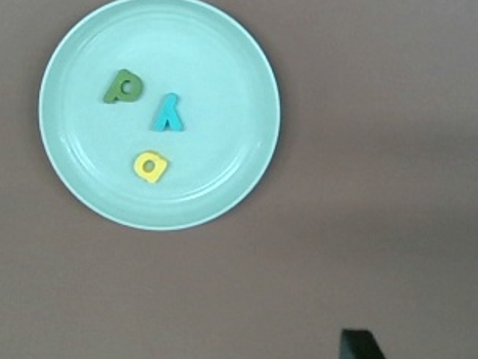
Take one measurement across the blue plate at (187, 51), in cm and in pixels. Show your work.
True span ≈ 19.7 cm
Edges: (40, 111), (279, 111)
Apparent span = 279 − 40 = 239 px
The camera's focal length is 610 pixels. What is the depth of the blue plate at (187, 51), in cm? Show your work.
Depth = focal length × true span / apparent span = 610 × 19.7 / 239 = 50.3 cm
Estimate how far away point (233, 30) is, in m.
0.490
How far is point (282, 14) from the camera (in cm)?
50.7
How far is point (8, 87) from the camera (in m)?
0.524
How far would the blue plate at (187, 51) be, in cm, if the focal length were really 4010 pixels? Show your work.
Depth = focal length × true span / apparent span = 4010 × 19.7 / 239 = 330.5 cm
